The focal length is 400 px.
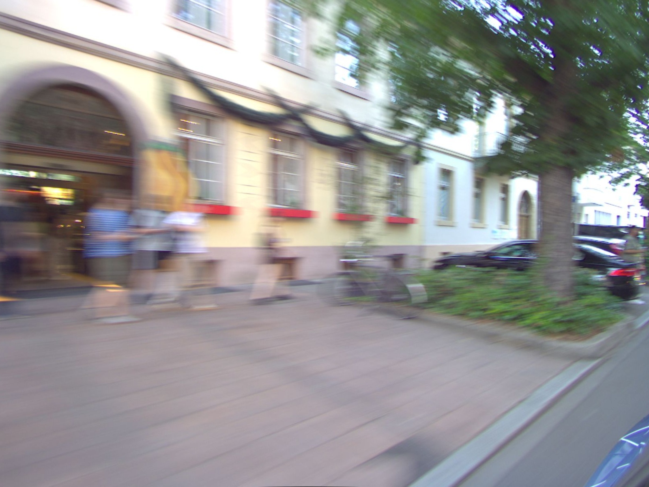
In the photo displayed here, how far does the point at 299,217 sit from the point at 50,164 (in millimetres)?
5555

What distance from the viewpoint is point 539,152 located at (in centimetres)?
614

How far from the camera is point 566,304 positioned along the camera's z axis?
5.98m

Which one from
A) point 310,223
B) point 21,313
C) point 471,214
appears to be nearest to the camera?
point 21,313

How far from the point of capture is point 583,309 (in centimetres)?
634

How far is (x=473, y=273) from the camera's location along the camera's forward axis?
23.9 feet

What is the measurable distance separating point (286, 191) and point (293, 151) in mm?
1081

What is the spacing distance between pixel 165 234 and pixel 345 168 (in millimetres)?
6805

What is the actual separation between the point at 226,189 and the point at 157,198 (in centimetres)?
228

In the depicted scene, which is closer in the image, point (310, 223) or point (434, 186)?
point (310, 223)

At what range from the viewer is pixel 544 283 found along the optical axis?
609cm

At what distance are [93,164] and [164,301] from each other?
4.12 meters

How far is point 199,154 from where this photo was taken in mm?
8616

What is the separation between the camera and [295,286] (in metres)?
9.01

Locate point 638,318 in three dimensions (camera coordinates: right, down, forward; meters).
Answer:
(5.81, 1.34, 7.69)

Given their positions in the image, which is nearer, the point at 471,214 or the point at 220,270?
the point at 220,270

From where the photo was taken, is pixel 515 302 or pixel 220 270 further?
pixel 220 270

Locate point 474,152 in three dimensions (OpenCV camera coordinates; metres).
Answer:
(6.31, -3.70, 17.17)

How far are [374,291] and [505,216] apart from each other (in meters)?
15.7

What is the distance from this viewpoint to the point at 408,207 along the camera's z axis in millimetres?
13925

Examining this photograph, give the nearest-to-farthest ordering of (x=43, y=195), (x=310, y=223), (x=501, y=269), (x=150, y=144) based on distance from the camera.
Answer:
(x=150, y=144), (x=501, y=269), (x=310, y=223), (x=43, y=195)

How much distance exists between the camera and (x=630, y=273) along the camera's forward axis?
329 inches

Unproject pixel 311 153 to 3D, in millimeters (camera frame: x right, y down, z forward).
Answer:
(-346, -2291, 10627)
